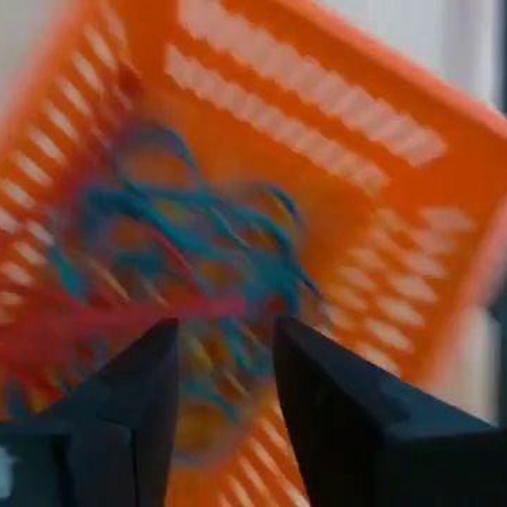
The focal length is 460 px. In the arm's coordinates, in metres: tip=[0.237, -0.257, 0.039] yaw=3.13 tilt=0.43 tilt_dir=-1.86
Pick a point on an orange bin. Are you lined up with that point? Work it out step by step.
Orange bin: at (303, 110)
Spot straight below the gripper: (206, 325)
Offset right in the picture ≈ 0.023 m
Offset up in the picture ≈ 0.061 m
Picture right, in the arm's axes = (cos(yaw), sin(yaw)) = (cos(3.13), sin(3.13)) = (-1.000, 0.012)
Picture up, in the arm's axes = (-sin(yaw), cos(yaw)) = (-0.012, -1.000)
Move = offset right * picture right + offset up * picture up = 0.023 * (-1.000, 0.012) + 0.061 * (-0.012, -1.000) = (-0.024, -0.061) m
Goal = tip + move = (0.237, -0.257) + (-0.024, -0.061) = (0.213, -0.318) m
Length of the move = sqrt((-0.024)^2 + (-0.061)^2) = 0.066 m
Lined up (within 0.02 m)? 0.066 >= 0.02, so no
